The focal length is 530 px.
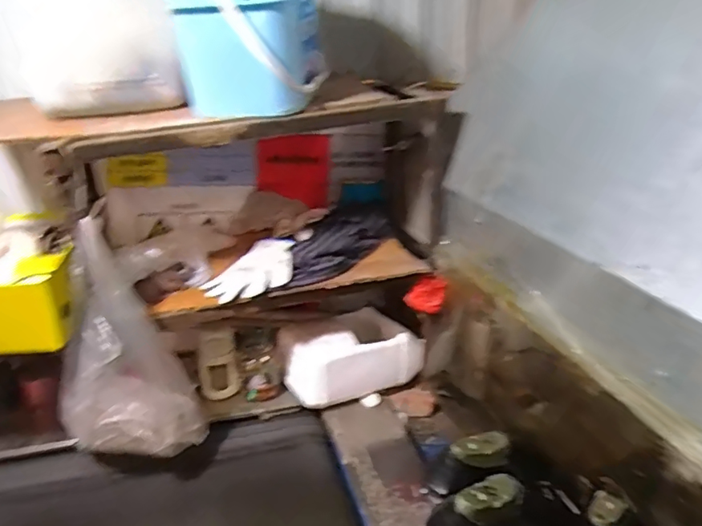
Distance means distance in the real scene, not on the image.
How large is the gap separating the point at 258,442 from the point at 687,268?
0.740 metres

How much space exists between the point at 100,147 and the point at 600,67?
2.212 feet

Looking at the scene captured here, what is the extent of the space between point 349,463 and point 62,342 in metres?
0.503

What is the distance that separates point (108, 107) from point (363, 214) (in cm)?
49.7

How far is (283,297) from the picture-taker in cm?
92.5

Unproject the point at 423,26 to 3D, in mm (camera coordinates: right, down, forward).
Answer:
(147, -488, 1117)

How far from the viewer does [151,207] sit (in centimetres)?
103.7

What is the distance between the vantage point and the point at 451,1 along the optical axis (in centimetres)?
110.2

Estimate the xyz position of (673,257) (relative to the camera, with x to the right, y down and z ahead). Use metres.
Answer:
(0.306, -0.005, 0.533)

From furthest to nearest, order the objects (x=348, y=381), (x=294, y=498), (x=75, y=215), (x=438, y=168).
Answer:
1. (x=348, y=381)
2. (x=438, y=168)
3. (x=294, y=498)
4. (x=75, y=215)

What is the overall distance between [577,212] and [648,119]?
12.7cm

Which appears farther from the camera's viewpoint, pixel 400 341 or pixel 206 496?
pixel 400 341

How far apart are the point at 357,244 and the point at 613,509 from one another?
59.9 centimetres

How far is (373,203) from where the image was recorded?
1.140 meters

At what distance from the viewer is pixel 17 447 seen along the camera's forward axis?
920 mm

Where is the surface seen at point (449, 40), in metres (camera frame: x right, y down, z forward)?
(0.205, -0.467, 1.140)

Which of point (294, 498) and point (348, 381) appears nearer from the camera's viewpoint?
point (294, 498)

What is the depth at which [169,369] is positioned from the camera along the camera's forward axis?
92.1 centimetres

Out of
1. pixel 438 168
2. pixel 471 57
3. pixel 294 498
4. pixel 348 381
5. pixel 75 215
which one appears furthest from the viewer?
pixel 471 57

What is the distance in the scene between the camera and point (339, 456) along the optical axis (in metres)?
0.923

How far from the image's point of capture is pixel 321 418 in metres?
1.015

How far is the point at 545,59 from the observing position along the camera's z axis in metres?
0.755

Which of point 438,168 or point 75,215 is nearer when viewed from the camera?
point 75,215
